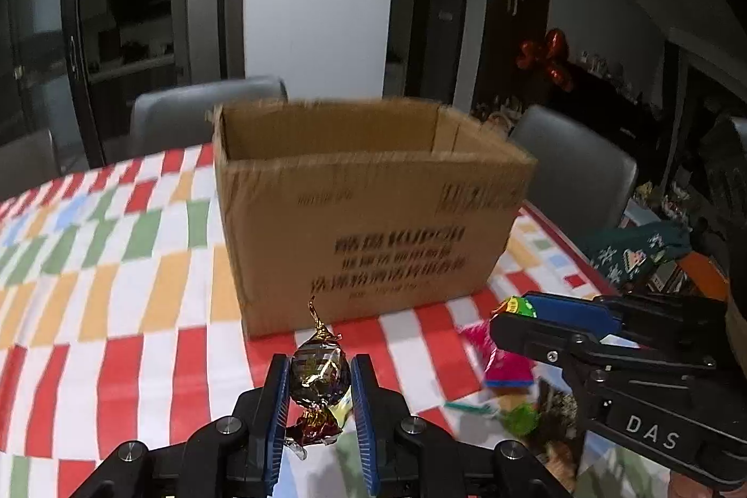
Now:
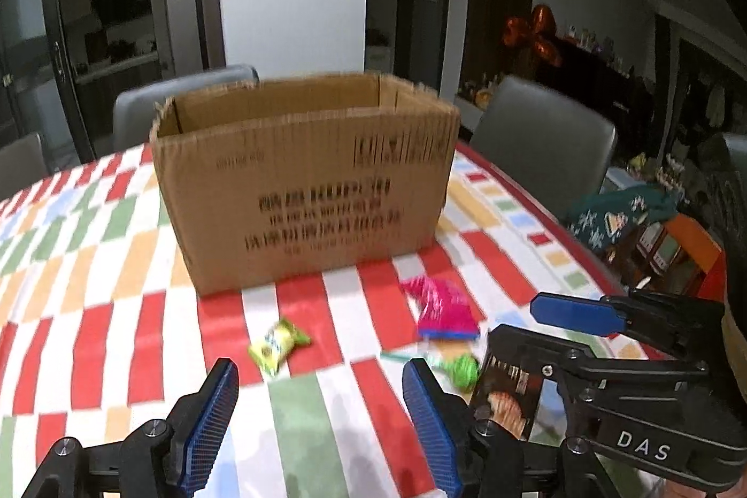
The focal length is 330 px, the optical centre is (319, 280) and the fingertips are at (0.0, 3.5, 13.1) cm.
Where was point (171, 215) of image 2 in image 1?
[233, 249]
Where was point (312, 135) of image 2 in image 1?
[403, 178]
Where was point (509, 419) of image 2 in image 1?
[560, 465]
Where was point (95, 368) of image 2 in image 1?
[127, 412]
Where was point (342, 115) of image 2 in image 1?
[435, 159]
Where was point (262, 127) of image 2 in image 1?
[354, 163]
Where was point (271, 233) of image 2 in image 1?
[341, 276]
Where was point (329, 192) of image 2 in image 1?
[407, 237]
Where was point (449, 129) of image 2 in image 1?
[525, 179]
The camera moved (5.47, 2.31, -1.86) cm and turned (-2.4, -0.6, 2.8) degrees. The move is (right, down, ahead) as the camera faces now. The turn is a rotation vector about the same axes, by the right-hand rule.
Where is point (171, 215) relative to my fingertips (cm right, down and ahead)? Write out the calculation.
Match in image 1: (233, 249)
Lens distortion: too large to triangulate
Estimated depth ≈ 21.5 cm
Right of the camera ≈ -10.6 cm
Down from the camera ≈ -4.7 cm
Offset = (right, down, depth) - fingertips = (-10.6, -4.7, 21.5) - (0.0, 3.5, 13.1) = (-10.6, -8.2, 8.4) cm
Is that point where the fingertips would close? no
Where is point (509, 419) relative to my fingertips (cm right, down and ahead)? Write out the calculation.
Match in image 1: (560, 465)
Lens distortion: too large to triangulate
Estimated depth ≈ 18.6 cm
Right of the camera ≈ 13.1 cm
Down from the camera ≈ 9.6 cm
Offset = (right, down, depth) - fingertips = (13.1, 9.6, 18.6) - (0.0, 3.5, 13.1) = (13.1, 6.1, 5.5) cm
Is that point where the fingertips would close? no
